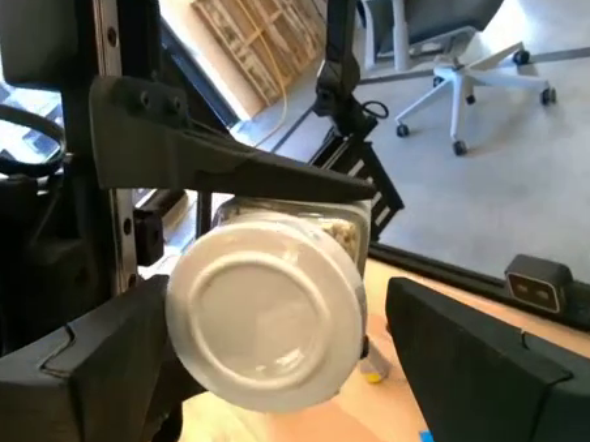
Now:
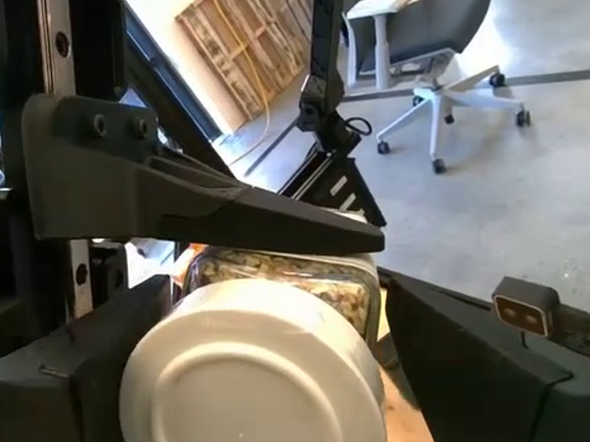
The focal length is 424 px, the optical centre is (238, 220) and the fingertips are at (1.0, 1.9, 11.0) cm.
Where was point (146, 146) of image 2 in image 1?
[179, 120]
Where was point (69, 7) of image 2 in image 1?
[117, 5]
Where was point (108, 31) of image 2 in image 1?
[146, 25]
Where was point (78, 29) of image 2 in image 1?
[123, 23]
